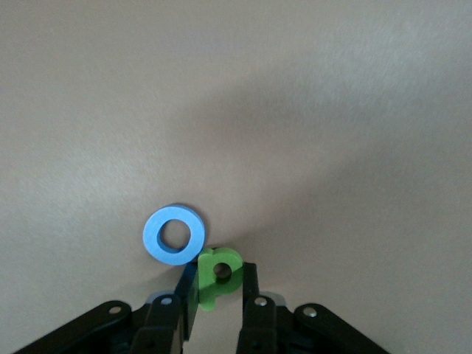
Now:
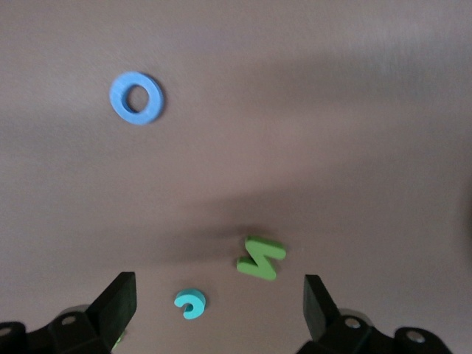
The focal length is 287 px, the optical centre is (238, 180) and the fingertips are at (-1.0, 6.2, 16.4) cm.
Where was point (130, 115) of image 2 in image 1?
[172, 256]
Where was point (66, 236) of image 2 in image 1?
out of view
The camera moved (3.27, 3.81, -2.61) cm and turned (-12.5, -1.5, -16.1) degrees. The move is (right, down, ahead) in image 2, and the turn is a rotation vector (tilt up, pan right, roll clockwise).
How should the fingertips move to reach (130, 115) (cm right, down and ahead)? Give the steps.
Same point in image 1: (172, 256)
Lens distortion: small
Without the rotation = (172, 256) rotated by (12.5, 1.5, 16.1) degrees = (172, 173)
Shift in y = 173 - 115 = 58 px
Pixels from centre = 173 - 180 = -7 px
Depth = (focal length * move down - pixels from centre * move ahead) / shift = (287 * 3.81 - (-7) * (-2.61)) / 58 = (1093.47 - 18.27) / 58 = 1075.2 / 58 = 18.5 cm
Right of the camera = (x - centre x) * depth / focal length = (130 - 238) * 18.5 / 287 = -7.0 cm
Down from the camera = (y - centre y) * depth / focal length = (115 - 180) * 18.5 / 287 = -4.2 cm
Offset = (right, down, depth) - fingertips = (-7.0, -4.2, 18.5) - (-1.0, 6.2, 16.4) = (-6.0, -10.4, 2.1) cm
Is that point where the fingertips would close? no
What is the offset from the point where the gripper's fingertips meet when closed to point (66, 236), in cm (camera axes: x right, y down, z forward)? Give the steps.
Same point in image 1: out of view, so can't triangulate
Depth by eye ~ 22.3 cm
Right of the camera = (x - centre x) * depth / focal length = (66 - 238) * 22.3 / 287 = -13.4 cm
Down from the camera = (y - centre y) * depth / focal length = (236 - 180) * 22.3 / 287 = 4.4 cm
Offset = (right, down, depth) - fingertips = (-13.4, 4.4, 22.3) - (-1.0, 6.2, 16.4) = (-12.4, -1.8, 5.9) cm
Is that point where the fingertips would close? no
